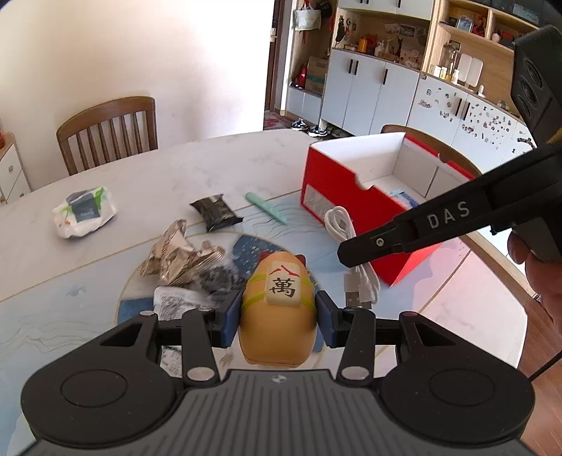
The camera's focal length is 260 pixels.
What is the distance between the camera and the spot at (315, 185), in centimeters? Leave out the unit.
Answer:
38.2
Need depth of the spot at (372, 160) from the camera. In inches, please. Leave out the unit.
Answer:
19.0
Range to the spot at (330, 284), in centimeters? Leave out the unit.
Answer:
31.9
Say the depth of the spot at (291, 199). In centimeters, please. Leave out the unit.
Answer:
44.5
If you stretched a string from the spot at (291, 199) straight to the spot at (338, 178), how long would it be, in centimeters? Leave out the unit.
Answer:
12.0
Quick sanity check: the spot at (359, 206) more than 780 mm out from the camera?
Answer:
No
